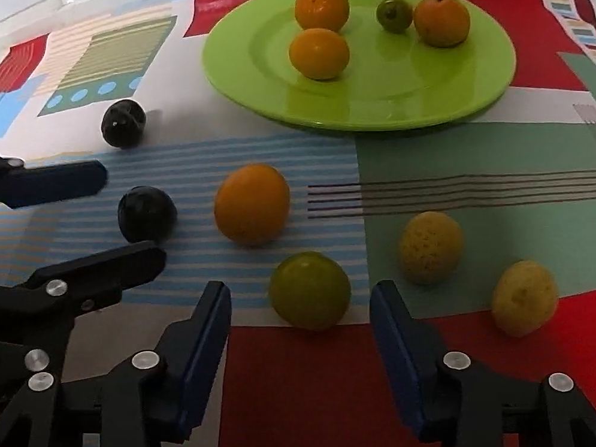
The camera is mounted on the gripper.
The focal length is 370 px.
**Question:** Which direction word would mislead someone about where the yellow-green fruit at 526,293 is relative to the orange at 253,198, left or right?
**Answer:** left

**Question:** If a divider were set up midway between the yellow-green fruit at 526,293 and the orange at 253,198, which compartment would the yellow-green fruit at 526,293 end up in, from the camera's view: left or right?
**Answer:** right

